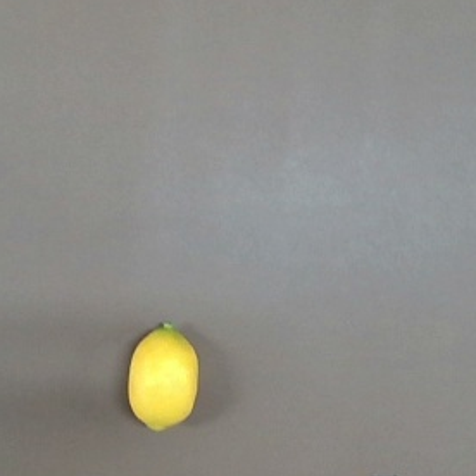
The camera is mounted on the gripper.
- Please work out how wide the lemon @ (164, 378) is. Use centimetres. Roughly is fine.
- 6 centimeters
- How long does the lemon @ (164, 378) measure from end to end, in centimetres? Roughly is fine.
- 9 centimeters
